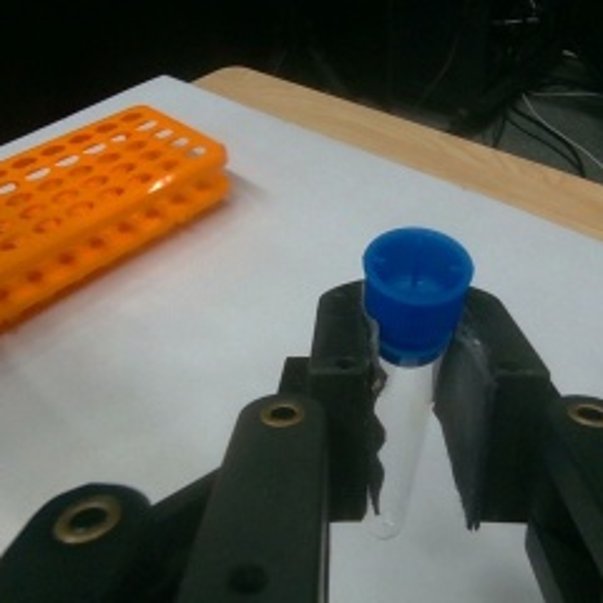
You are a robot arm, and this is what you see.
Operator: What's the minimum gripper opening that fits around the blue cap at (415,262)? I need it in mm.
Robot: It measures about 13 mm.
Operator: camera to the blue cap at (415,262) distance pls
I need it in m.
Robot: Looks like 0.074 m.
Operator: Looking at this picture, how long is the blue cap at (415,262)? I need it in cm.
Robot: It comes to about 1.9 cm.
